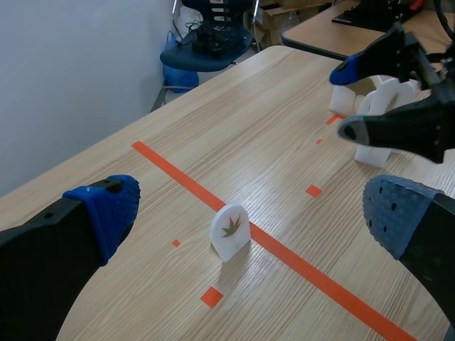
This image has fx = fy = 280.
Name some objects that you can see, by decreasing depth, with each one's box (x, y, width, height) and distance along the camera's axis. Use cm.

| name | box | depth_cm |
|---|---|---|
| cardboard box | [250, 0, 69, 49] | 194.4 |
| blue plastic bag | [164, 31, 35, 62] | 187.5 |
| dark blue chair | [160, 0, 93, 72] | 159.7 |
| black cable bundle | [181, 21, 63, 35] | 154.4 |
| white coaster holder | [330, 76, 87, 92] | 44.9 |
| white plastic coaster | [210, 203, 41, 58] | 33.2 |

